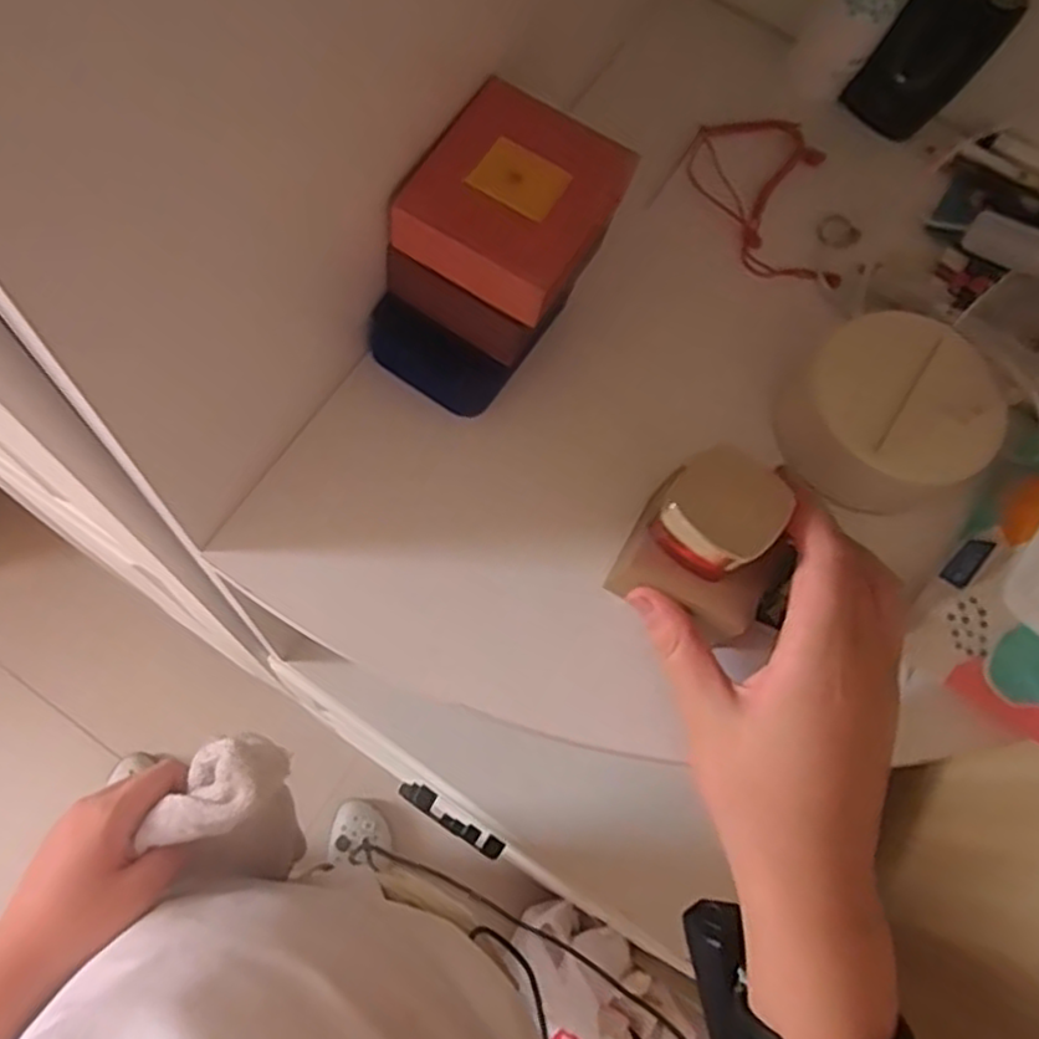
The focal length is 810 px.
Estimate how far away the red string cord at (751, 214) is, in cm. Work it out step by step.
Edge pixels: (759, 118), (759, 278)
Physical size ≈ 9.3 cm
Apparent size = 278 - 118 = 160 px
Distance from the camera = focal length * physical size / apparent size = 810 * 9.3 / 160 = 47.1 cm
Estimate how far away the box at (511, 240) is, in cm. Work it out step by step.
Edge pixels: (564, 114), (433, 319)
Physical size ≈ 11.1 cm
Apparent size = sqrt((564 - 433)^2 + (319 - 114)^2) = 243 px
Distance from the camera = focal length * physical size / apparent size = 810 * 11.1 / 243 = 37.0 cm
